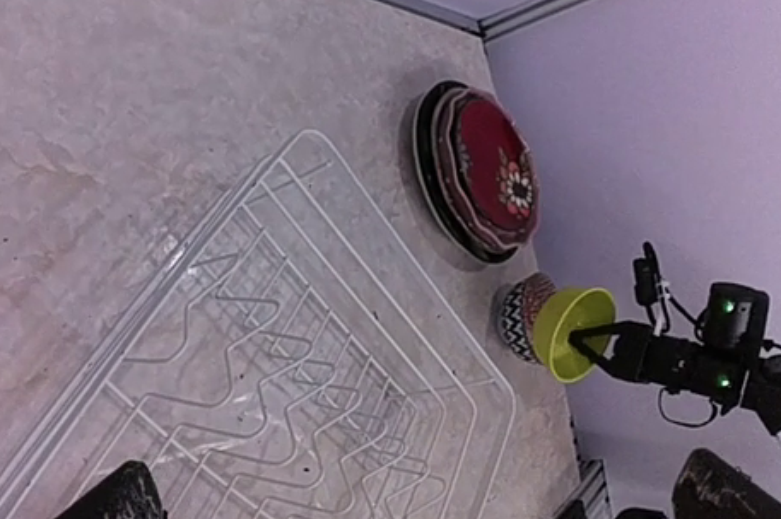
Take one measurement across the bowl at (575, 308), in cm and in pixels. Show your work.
True size ~ 10.7 cm
Edge pixels: (551, 371), (588, 289)
Apparent size = sqrt((588 - 551)**2 + (371 - 289)**2) = 90 px
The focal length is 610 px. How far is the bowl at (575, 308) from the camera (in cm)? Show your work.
Depth = focal length * true size / apparent size = 610 * 10.7 / 90 = 72.5 cm
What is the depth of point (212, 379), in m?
0.41
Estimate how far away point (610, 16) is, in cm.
85.9
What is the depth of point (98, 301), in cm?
35.3
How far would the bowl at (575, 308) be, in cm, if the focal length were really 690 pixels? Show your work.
Depth = focal length * true size / apparent size = 690 * 10.7 / 90 = 82.0 cm
